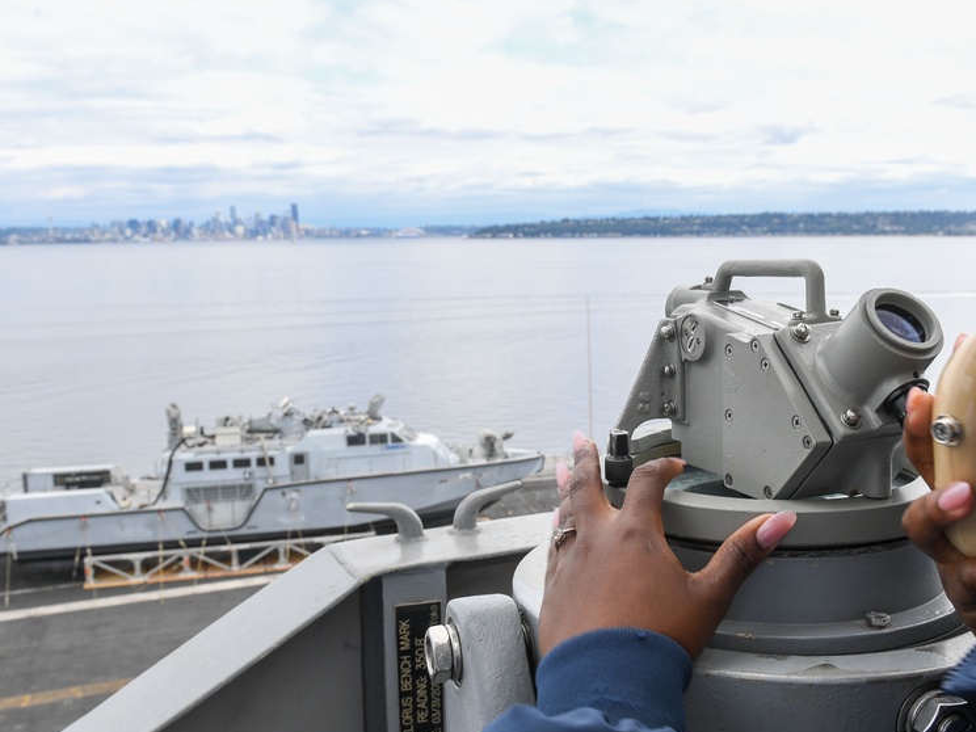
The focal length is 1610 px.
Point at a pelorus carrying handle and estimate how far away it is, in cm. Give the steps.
Position in the image: (778, 272)
Opposite edges: (720, 265), (823, 290)
Size in pixels = sqrt((823 - 720)**2 + (290 - 265)**2) = 106 px
Real size ~ 7.0 cm
Distance from the camera = focal length * real size / size in pixels = 1610 * 7.0 / 106 = 106.3 cm
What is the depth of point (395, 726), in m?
1.35
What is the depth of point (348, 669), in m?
1.35
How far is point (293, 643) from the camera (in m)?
1.32
